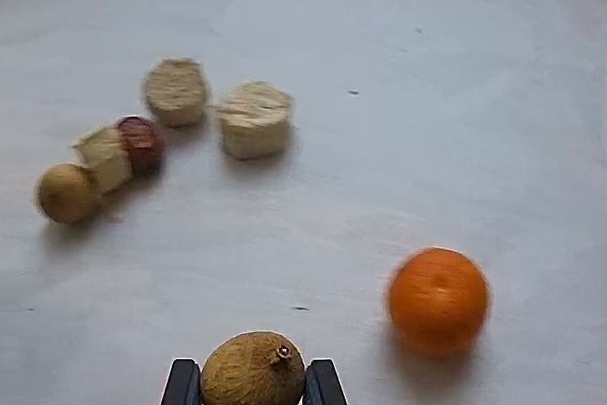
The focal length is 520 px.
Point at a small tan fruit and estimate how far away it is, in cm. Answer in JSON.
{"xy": [254, 371], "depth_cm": 11.1}
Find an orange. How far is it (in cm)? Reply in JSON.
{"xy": [439, 292], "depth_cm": 13.5}
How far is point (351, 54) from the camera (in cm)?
22.9
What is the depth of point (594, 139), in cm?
18.0
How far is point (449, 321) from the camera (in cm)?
13.3
